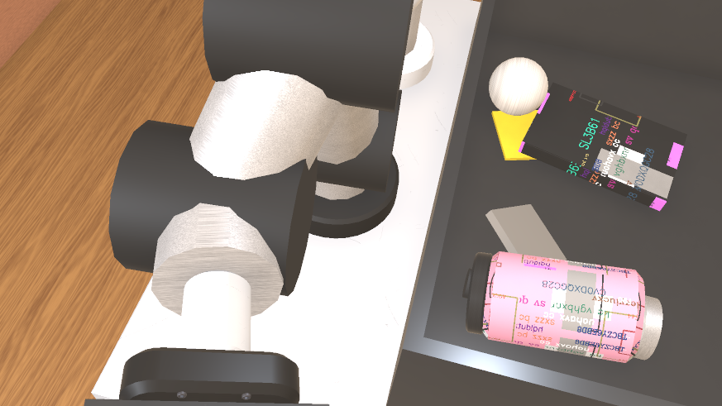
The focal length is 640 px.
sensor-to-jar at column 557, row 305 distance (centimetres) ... 53
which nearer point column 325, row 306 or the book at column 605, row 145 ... point column 325, row 306
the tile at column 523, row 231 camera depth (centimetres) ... 65
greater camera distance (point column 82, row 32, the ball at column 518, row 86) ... point column 82, row 32
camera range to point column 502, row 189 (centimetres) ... 76
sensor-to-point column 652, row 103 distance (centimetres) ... 86
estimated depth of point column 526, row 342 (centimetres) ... 55
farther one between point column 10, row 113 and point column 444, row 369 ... point column 10, row 113
